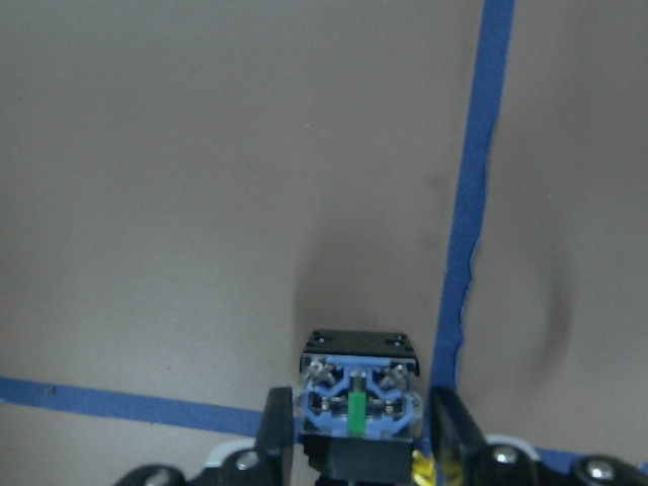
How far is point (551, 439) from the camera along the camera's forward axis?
0.522 feet

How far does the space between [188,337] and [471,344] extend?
0.097 meters

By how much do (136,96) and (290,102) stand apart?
0.052 meters

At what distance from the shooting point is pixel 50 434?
172 millimetres

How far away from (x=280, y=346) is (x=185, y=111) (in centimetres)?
8.6

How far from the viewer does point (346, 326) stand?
160 millimetres

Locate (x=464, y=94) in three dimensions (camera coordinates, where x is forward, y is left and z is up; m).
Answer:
(0.150, -0.045, 0.048)

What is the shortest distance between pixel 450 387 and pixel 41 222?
0.501 ft

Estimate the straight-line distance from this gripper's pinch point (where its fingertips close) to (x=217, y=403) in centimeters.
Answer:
5.1

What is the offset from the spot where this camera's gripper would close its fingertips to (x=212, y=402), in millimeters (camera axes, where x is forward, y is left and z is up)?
(6, 52, 2)

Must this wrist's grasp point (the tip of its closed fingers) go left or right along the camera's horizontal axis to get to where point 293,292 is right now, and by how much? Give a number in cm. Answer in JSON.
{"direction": "left", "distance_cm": 2.3}

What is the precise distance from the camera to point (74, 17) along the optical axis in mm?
157

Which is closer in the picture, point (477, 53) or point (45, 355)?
point (477, 53)

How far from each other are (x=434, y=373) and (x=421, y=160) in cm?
7.2

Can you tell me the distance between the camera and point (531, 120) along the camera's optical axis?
15.0cm

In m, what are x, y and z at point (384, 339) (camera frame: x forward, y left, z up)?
(0.147, -0.018, -0.030)

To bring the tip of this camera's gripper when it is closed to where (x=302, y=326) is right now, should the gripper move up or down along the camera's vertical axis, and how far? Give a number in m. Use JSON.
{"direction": "up", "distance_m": 0.030}

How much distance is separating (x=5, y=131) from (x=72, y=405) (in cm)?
10.0

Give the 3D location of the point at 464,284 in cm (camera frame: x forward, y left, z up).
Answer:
(15.6, -4.6, -1.3)

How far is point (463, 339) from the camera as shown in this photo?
158 mm

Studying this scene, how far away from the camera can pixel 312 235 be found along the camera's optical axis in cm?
15.8

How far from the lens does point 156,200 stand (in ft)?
0.528

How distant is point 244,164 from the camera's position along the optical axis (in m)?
0.158
